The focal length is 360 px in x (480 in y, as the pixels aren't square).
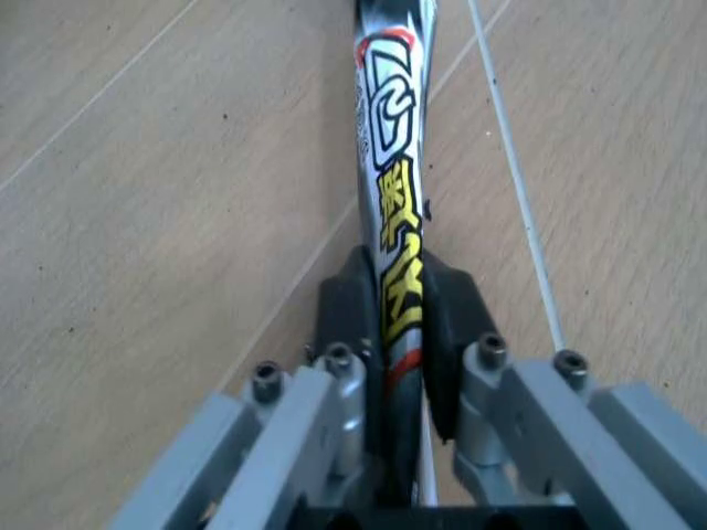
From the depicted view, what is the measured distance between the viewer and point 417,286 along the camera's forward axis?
0.109 metres

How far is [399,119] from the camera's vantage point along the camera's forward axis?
120 mm

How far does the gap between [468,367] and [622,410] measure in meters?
0.030

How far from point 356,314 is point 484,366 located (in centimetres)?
3.5

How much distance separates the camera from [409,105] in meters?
0.120

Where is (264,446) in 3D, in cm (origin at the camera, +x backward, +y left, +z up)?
(-6.4, 1.5, -2.4)

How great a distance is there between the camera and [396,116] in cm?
12.0

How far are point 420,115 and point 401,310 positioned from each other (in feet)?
0.168

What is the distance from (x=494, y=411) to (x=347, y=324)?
40 millimetres

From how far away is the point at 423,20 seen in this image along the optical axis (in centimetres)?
12.7

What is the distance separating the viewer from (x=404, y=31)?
0.125 metres

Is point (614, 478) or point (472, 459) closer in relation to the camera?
point (614, 478)

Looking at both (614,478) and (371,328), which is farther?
(371,328)

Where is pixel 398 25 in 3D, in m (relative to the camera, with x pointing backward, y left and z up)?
(-0.126, -0.017, 0.065)

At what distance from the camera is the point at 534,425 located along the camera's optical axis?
70 millimetres

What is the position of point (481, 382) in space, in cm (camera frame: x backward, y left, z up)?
(-8.4, -3.1, -2.0)

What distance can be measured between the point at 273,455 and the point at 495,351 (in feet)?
0.176

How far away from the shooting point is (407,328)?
10.6cm

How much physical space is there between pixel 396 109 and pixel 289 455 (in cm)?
9.1

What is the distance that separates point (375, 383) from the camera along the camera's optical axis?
90mm
